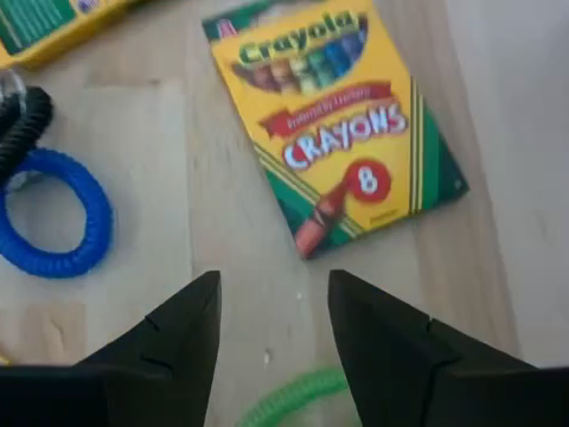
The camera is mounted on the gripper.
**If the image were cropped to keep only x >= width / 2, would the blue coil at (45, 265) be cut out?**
yes

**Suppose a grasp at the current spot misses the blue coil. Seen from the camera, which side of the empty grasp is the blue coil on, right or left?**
left

